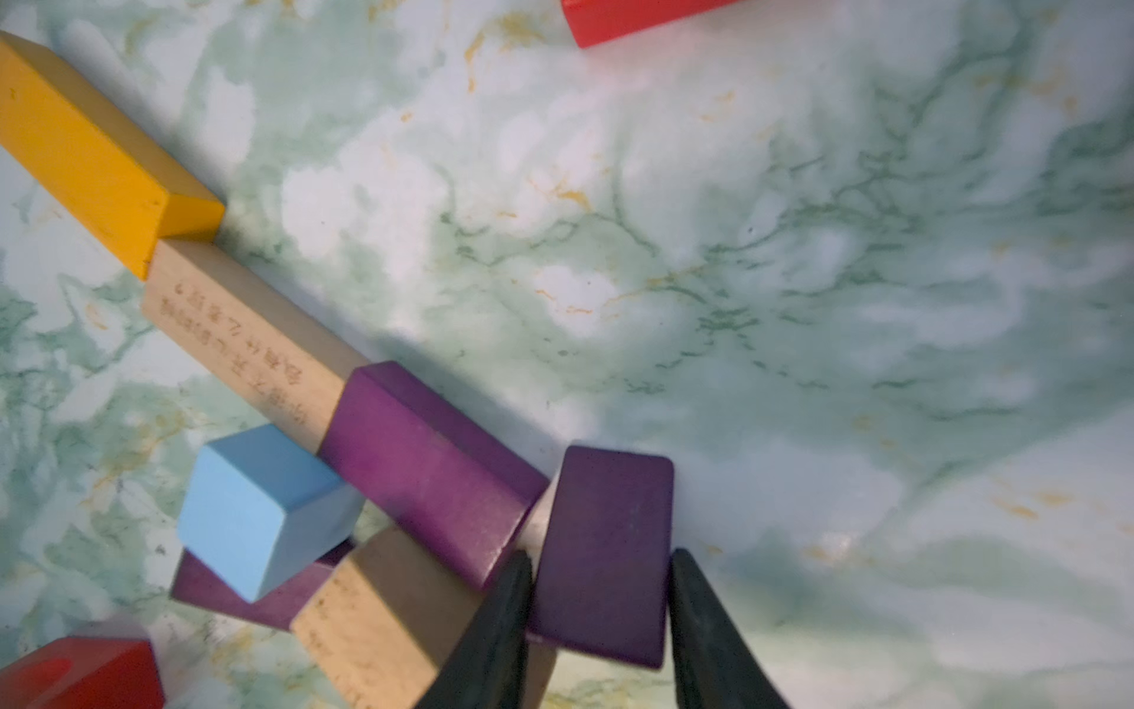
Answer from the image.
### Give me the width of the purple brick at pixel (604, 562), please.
about 1.1 inches

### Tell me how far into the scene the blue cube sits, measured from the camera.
about 3.9 inches

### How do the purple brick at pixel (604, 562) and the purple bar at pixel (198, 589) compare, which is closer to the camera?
the purple brick

